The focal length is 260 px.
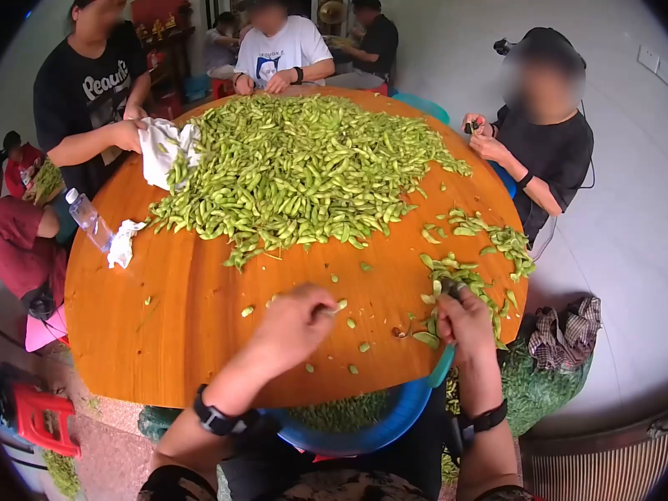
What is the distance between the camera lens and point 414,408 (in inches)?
18.21

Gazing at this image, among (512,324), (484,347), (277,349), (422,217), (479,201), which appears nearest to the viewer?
(277,349)

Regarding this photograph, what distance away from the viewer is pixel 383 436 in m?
0.440

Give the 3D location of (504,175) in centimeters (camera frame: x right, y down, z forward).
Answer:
(54.2, -23.9, 66.0)

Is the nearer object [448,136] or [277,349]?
[277,349]

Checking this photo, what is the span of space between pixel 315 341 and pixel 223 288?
0.730 feet

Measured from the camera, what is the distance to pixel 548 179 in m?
0.557

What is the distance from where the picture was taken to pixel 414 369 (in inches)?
13.54

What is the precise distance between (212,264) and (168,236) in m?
0.146

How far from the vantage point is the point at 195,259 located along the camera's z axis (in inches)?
17.41

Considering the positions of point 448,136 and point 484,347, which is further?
point 448,136

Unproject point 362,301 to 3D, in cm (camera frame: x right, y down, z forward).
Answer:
(4.6, 8.3, 40.7)

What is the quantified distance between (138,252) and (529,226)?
119.4cm

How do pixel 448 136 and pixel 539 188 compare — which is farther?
pixel 448 136

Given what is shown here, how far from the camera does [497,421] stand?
233mm

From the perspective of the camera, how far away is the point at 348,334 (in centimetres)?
37.4

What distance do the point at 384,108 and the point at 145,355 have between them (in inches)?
38.66

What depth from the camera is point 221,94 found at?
8.037 feet

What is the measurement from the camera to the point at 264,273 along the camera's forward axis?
1.416ft

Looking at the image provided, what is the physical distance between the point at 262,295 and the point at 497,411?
396 mm

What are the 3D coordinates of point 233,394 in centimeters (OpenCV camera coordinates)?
(-10.6, 15.0, 22.4)

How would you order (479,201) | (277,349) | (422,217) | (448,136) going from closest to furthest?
(277,349) < (422,217) < (479,201) < (448,136)

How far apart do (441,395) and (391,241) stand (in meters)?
0.363
